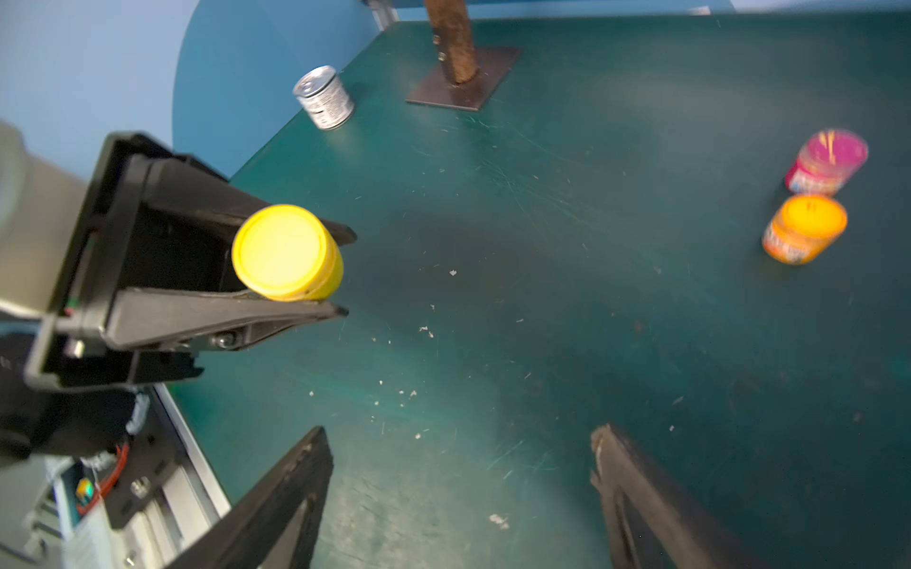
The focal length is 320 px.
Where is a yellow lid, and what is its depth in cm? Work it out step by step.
Pixel: (814, 216)
Opposite edges: (814, 195), (814, 237)
Size in the image = 237 − 195 = 42 px
Actual size ≈ 3.1 cm
Distance from the camera = focal length × actual size / size in the image = 320 × 3.1 / 42 = 23.6 cm
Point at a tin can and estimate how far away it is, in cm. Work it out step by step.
Pixel: (320, 93)
Opposite edges: (307, 111), (342, 86)
Size in the image = √((342 − 307)² + (111 − 86)²) = 43 px
Actual size ≈ 7.1 cm
Distance from the camera = focal length × actual size / size in the image = 320 × 7.1 / 43 = 52.8 cm
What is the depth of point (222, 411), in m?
0.322
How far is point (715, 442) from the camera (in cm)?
20.5
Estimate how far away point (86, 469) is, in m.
0.325
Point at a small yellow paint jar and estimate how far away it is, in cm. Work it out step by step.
Pixel: (286, 257)
Opposite edges: (287, 205), (287, 301)
Size in the image = 301 − 205 = 96 px
Actual size ≈ 3.2 cm
Distance from the camera = focal length × actual size / size in the image = 320 × 3.2 / 96 = 10.7 cm
